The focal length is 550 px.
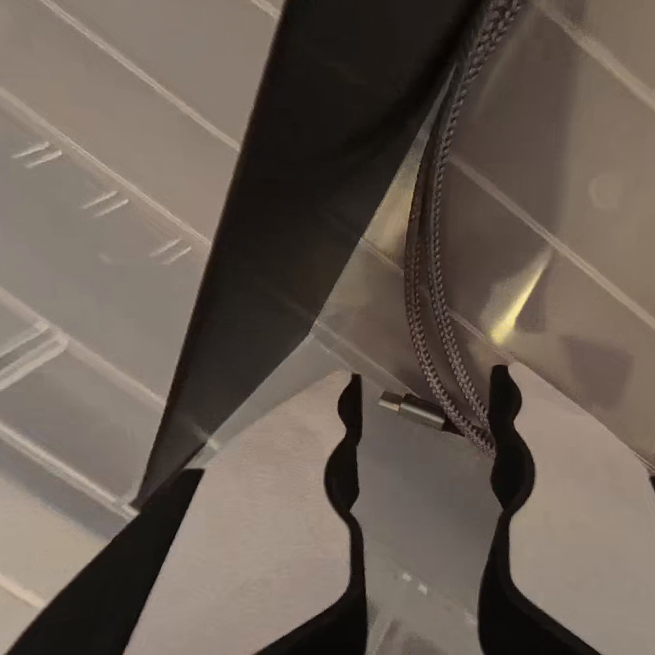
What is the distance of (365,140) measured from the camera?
4.06 inches

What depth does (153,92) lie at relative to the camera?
16.8cm

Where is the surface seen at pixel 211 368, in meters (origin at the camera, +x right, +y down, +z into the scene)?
(-0.021, 0.009, 0.113)

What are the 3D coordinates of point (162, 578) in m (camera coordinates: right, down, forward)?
(-0.021, 0.034, 0.075)

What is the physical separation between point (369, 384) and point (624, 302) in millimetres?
83

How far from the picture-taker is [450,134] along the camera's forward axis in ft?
0.413

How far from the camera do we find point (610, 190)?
118mm

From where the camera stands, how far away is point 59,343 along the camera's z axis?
0.155 metres

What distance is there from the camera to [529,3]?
0.365 ft

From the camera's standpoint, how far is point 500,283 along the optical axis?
0.141 metres

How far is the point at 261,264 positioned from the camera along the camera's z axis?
9.9cm

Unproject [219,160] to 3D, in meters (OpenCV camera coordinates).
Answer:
(-0.027, -0.044, 0.168)

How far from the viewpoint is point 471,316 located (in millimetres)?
150
